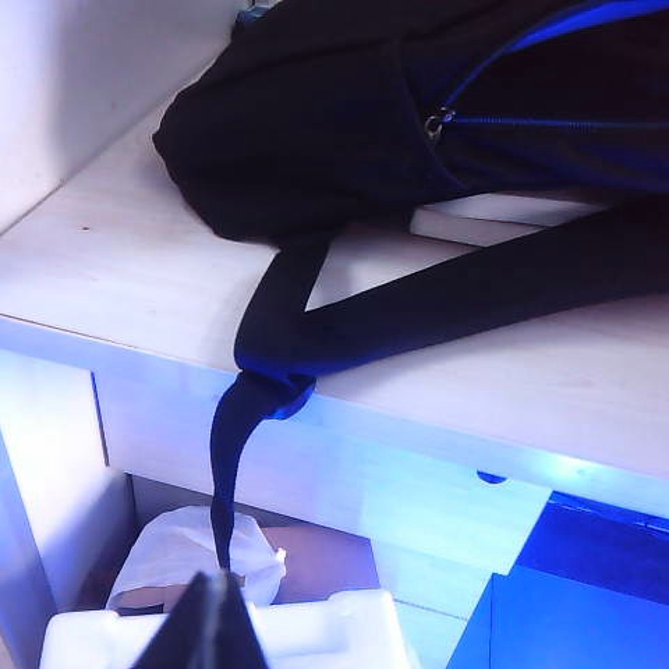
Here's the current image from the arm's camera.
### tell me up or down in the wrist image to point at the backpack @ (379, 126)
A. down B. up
B

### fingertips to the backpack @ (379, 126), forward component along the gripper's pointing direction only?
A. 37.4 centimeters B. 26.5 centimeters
B

